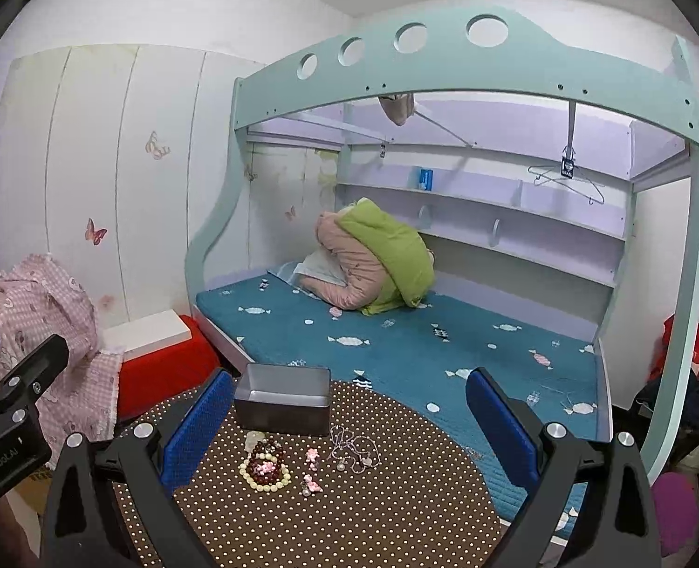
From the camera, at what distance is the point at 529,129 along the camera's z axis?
1.17m

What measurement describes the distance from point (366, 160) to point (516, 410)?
2078 mm

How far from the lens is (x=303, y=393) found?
1.568ft

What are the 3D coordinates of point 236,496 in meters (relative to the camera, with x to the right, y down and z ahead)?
(-0.146, 0.274, 0.276)

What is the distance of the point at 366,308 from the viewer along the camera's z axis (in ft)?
4.78

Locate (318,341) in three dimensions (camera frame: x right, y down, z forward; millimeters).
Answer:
(-130, 241, 1186)

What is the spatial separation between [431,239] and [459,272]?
26.7cm

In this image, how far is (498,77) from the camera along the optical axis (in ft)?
1.64

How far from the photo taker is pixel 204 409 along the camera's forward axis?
0.268 feet

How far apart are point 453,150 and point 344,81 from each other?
0.97 m

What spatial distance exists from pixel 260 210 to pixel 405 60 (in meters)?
1.26

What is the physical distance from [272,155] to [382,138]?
70.5 cm

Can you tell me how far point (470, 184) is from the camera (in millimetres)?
1491

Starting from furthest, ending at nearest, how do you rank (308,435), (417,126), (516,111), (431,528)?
(417,126) → (516,111) → (308,435) → (431,528)

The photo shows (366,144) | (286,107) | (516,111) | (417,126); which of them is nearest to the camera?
(286,107)

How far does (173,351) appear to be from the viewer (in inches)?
43.90

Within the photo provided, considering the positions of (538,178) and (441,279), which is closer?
(538,178)

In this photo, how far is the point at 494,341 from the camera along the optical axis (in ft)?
4.04

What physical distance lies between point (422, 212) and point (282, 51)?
4.605ft

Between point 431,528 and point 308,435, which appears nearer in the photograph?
point 431,528

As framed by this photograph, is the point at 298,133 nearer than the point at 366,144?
Yes

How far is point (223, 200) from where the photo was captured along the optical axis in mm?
1455

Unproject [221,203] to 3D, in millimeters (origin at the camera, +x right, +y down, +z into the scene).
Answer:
(-711, -451, 1450)
